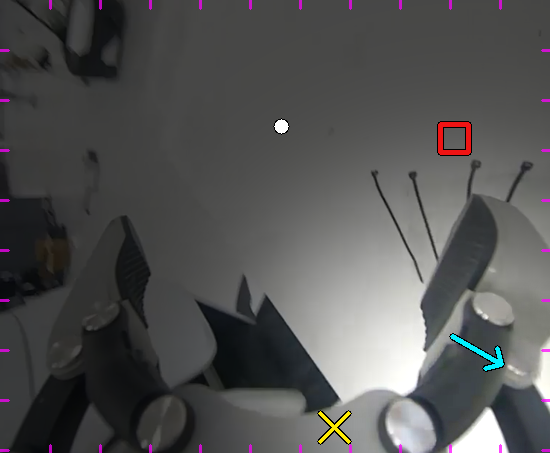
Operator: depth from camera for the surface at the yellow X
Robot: approx. 6.0 cm
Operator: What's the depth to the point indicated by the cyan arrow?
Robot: approx. 6.8 cm
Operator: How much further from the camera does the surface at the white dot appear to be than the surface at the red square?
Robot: approx. 13.1 cm
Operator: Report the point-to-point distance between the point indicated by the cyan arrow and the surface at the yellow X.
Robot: approx. 3.8 cm
